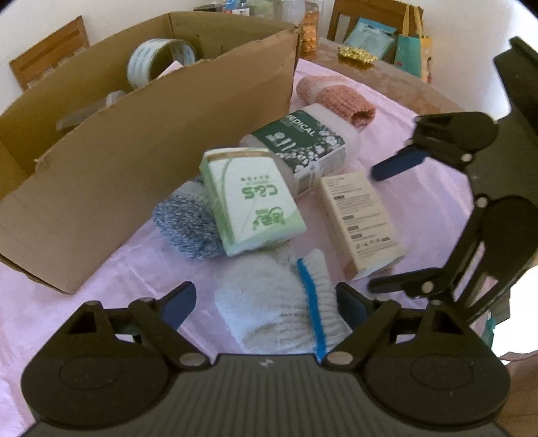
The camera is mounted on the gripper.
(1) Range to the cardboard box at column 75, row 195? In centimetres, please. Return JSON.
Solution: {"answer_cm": 11.6}
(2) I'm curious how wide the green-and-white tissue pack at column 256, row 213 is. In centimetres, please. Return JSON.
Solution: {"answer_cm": 4.8}
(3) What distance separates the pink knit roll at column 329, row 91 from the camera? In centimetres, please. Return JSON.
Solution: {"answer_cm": 23.6}
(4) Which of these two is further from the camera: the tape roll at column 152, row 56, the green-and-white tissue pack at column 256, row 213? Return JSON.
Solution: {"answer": "tape roll"}
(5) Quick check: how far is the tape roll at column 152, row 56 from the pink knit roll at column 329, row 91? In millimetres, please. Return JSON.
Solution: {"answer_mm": 202}
